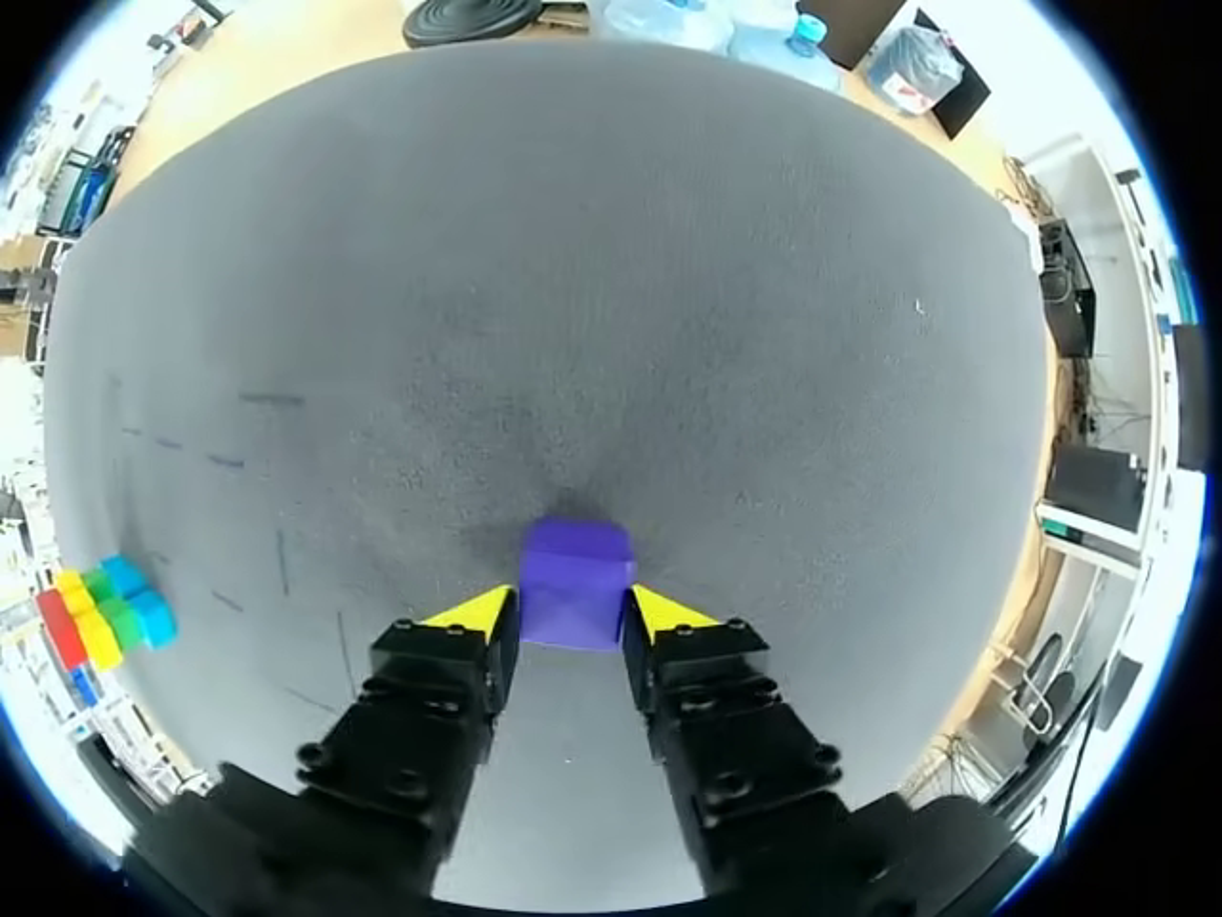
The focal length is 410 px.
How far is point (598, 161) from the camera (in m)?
0.121
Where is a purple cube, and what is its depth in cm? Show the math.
Location: (579, 568)
Endpoints: (519, 578), (626, 589)
Size in pixels = √((626 − 519)² + (589 − 578)²) = 108 px
Real size ≈ 2.6 cm
Distance from the camera = focal length × real size / size in pixels = 410 × 2.6 / 108 = 9.9 cm
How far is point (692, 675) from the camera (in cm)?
6.8
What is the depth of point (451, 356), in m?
0.131
